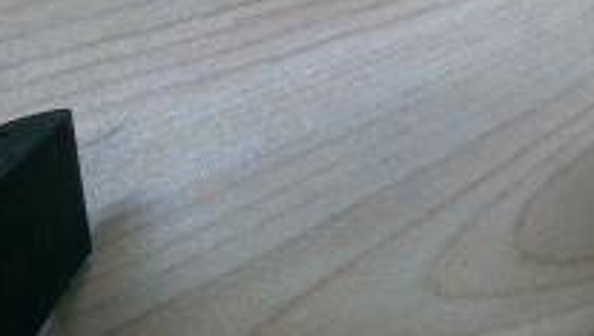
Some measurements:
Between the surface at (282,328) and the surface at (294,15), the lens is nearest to the surface at (282,328).
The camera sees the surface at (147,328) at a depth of 10.1 centimetres.
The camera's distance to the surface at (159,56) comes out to 12.1 centimetres.
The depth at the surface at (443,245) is 10.6 centimetres.
